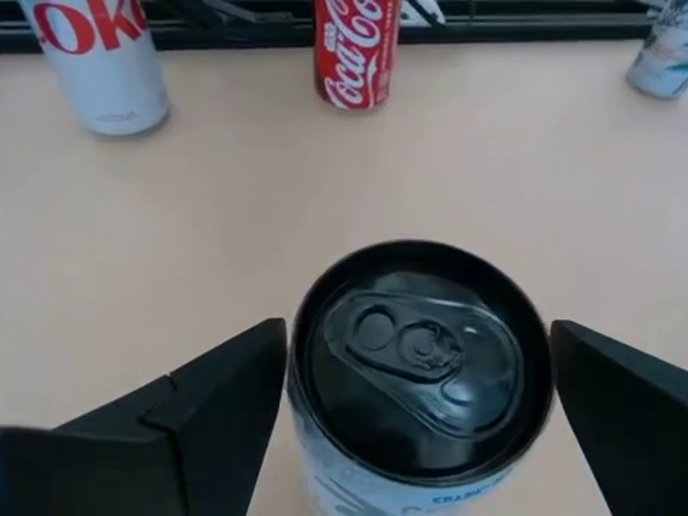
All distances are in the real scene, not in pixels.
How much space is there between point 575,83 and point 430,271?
426mm

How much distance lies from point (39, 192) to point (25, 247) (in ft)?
0.155

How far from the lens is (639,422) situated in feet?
0.234

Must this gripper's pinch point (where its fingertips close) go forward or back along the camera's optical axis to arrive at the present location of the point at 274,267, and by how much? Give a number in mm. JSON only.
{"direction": "forward", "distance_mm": 186}

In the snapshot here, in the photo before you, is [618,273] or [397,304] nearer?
[397,304]

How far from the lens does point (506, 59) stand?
0.459 metres

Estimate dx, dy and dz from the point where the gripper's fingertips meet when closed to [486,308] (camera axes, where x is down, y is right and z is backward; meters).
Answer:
(-0.007, 0.015, 0.000)

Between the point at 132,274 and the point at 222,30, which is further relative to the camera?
the point at 222,30

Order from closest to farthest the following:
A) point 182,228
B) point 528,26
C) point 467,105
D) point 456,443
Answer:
point 456,443
point 182,228
point 467,105
point 528,26

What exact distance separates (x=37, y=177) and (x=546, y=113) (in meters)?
0.408

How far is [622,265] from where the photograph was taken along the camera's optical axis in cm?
30.8

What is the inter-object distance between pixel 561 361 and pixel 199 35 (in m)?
0.436

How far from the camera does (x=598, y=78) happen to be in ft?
1.475

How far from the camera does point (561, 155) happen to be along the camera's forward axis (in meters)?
0.375

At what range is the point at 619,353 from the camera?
0.082 meters

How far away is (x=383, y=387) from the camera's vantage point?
97 mm

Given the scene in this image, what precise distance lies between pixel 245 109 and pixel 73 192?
0.142 m

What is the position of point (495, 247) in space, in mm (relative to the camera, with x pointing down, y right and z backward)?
(-7, 104, -312)

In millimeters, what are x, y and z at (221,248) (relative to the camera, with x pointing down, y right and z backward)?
(-6, -77, -302)

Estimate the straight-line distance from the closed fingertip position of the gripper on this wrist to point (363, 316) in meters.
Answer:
0.016

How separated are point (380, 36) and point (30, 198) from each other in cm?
26.5

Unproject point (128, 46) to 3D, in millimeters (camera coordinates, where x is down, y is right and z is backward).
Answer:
(-136, -138, -309)

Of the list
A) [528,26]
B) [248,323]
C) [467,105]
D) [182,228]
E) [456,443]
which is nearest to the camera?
[456,443]

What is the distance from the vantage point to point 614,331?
27.5 cm

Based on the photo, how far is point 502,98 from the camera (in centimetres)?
41.9

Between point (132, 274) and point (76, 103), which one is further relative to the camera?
point (76, 103)

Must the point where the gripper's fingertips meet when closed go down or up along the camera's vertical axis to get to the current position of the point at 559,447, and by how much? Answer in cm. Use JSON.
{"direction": "down", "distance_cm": 7.9}
